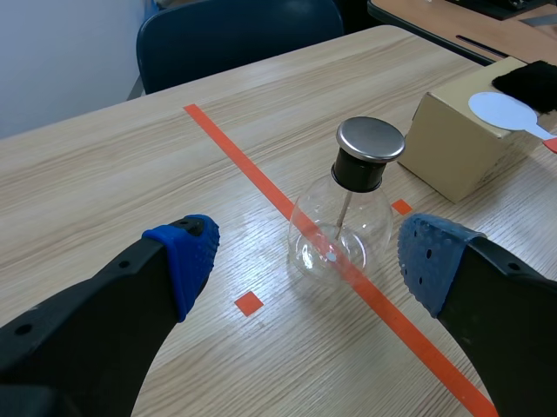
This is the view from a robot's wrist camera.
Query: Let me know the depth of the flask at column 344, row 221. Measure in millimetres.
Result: 282mm
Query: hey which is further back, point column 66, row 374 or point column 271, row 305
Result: point column 271, row 305
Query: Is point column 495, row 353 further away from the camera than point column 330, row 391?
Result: no
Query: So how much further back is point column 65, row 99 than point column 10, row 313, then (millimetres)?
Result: 772mm
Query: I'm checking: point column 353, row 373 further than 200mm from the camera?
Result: yes
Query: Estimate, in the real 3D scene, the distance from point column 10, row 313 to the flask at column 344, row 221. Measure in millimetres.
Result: 304mm
